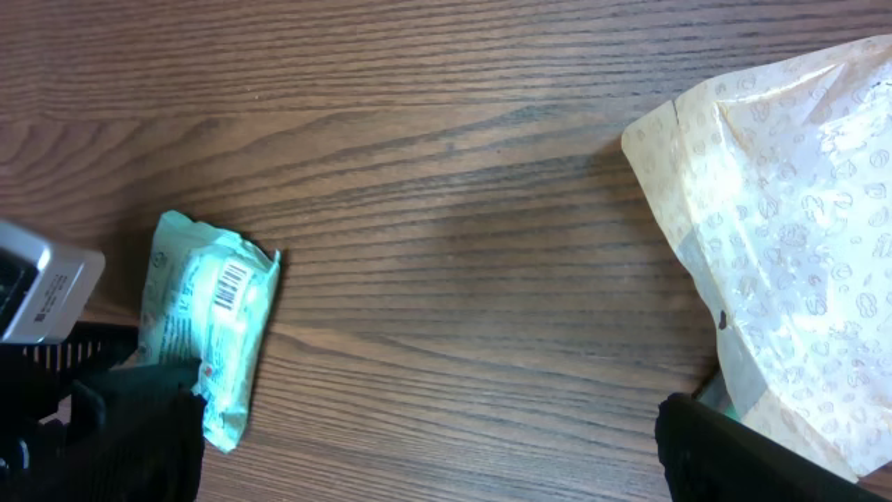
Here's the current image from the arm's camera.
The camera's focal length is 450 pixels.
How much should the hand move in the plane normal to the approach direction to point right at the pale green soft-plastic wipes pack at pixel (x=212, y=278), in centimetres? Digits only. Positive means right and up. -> -13.0, -4.9
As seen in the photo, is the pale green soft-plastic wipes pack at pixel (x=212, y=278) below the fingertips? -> no
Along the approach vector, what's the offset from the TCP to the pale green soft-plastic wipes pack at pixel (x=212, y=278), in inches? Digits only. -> 5.9
